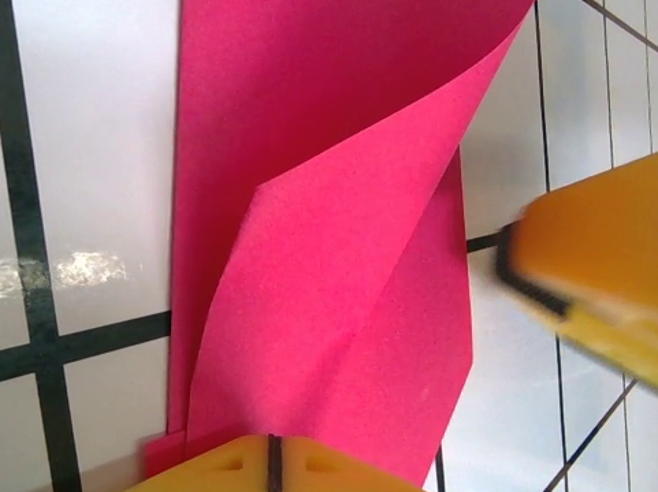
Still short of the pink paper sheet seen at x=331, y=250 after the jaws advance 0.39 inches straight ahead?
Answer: Yes
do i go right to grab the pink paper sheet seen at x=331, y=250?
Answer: Yes
